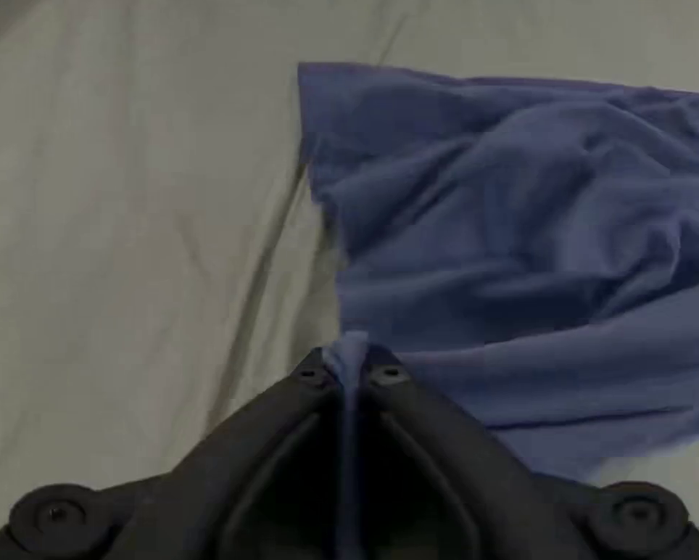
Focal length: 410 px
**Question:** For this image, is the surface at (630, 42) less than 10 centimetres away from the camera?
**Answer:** no

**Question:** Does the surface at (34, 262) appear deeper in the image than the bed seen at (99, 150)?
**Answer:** no

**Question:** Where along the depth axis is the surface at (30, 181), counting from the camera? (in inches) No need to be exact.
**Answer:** 8 inches

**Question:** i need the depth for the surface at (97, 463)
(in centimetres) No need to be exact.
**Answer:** 14 centimetres

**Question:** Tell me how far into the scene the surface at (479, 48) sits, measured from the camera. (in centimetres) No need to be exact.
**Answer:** 24 centimetres

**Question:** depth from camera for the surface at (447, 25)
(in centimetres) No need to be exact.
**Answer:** 25 centimetres

